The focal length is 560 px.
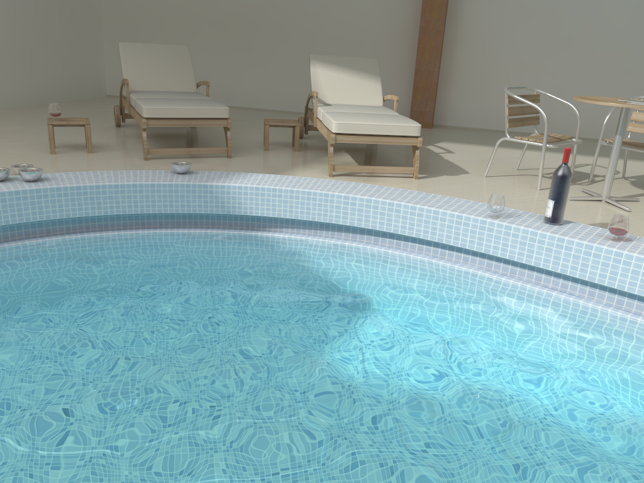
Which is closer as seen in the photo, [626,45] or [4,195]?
[4,195]

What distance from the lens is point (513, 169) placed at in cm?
505

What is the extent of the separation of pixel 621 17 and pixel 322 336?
20.6 ft

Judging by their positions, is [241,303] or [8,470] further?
[241,303]

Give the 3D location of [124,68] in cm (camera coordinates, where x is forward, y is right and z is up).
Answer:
(553, -196, 172)

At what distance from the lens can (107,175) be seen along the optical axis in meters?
3.67

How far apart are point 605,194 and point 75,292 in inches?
142

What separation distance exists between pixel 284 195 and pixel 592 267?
1865 mm

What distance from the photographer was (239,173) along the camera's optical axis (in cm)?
392

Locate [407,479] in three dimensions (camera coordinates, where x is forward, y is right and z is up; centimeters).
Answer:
(171, 26, -73)

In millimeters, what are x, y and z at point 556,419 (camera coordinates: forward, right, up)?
(2031, 853, -649)

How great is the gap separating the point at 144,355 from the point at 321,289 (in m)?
1.03

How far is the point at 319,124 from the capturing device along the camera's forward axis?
4.89 m

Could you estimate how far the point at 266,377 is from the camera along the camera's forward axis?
2.18m

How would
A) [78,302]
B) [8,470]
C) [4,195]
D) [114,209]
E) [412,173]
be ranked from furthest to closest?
[412,173] → [114,209] → [4,195] → [78,302] → [8,470]

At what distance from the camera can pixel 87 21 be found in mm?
7934

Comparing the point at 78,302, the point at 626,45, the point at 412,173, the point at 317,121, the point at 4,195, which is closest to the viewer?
the point at 78,302

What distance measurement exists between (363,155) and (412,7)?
2978 mm

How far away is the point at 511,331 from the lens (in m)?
2.66

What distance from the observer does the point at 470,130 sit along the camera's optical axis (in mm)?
7352

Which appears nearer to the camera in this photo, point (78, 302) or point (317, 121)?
point (78, 302)

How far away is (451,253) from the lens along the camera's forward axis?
349 cm

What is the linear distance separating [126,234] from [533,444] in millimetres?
2725
